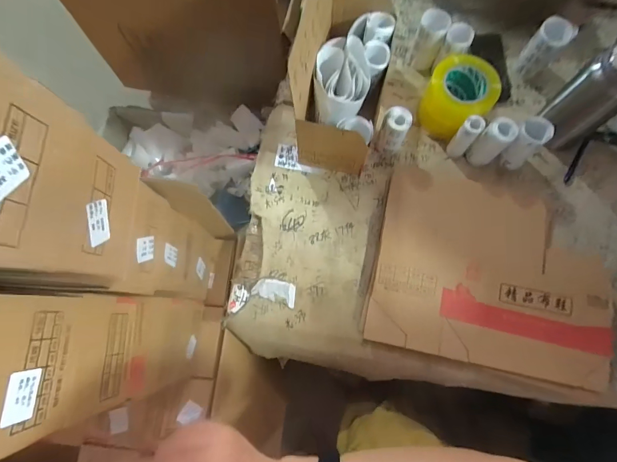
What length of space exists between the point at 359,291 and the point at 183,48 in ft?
3.170

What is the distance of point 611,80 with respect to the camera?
1.880 feet

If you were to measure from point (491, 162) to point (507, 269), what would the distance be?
0.216 m

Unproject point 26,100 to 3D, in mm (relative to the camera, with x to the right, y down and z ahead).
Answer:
(-184, -85, 229)

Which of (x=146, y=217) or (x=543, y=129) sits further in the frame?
(x=543, y=129)

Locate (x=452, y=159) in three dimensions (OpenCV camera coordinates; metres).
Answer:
(0.296, -0.146, 0.715)

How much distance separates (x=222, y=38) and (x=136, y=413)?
1060mm

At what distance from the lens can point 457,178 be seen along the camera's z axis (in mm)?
695

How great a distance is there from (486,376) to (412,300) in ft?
0.634

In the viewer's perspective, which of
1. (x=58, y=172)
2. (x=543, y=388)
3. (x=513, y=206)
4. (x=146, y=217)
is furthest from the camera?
(x=513, y=206)

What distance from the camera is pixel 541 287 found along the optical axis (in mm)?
618

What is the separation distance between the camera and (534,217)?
2.211ft

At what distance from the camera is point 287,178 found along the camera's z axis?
70.2 centimetres

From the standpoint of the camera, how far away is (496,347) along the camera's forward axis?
0.595 metres

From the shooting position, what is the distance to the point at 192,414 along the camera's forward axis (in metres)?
0.615

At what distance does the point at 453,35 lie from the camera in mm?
687

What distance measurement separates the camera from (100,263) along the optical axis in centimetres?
33.1

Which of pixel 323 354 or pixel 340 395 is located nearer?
pixel 323 354

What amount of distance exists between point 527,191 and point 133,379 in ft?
2.468

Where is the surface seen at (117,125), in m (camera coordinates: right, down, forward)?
(-0.589, -0.323, 1.078)

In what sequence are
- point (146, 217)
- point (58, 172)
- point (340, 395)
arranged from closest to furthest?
point (58, 172)
point (146, 217)
point (340, 395)

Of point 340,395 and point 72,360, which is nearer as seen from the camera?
point 72,360

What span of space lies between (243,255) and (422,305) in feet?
1.108
